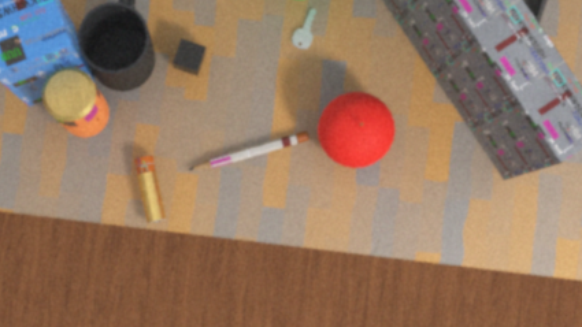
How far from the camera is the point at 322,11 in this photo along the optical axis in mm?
1177

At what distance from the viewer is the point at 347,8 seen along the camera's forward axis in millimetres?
1179

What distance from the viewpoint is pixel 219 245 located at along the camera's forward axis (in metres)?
1.986

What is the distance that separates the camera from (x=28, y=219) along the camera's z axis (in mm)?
1965

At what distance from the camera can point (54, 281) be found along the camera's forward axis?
1.957 metres

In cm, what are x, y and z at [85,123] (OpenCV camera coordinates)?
(-20.5, -4.0, 105.5)

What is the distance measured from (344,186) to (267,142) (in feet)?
0.313

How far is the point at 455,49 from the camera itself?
3.483ft

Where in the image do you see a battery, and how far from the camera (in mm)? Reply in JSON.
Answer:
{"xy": [149, 189], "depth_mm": 1124}

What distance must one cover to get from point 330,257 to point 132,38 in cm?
93.2

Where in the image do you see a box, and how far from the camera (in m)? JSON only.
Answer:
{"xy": [26, 37], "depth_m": 0.957}

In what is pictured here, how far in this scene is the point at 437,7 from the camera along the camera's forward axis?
3.396ft

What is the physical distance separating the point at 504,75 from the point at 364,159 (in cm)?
18.0

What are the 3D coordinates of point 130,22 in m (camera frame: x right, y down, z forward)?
(-0.169, -0.149, 1.121)

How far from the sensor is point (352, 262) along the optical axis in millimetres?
2001

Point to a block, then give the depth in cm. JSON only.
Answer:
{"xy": [189, 56], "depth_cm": 113.4}

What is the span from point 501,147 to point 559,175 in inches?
4.07
